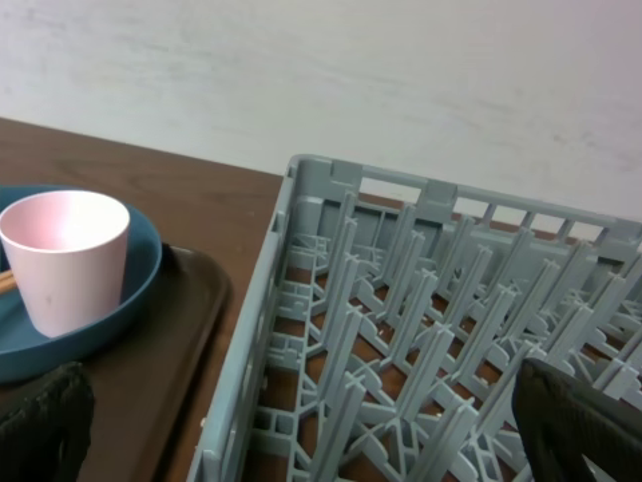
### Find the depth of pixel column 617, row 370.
0.27m

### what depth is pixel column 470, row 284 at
0.36m

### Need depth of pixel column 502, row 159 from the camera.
0.58m

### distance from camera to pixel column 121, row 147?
0.58m

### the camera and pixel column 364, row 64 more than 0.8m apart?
nope

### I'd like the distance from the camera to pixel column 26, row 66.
0.55m

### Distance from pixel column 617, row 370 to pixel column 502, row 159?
0.37m

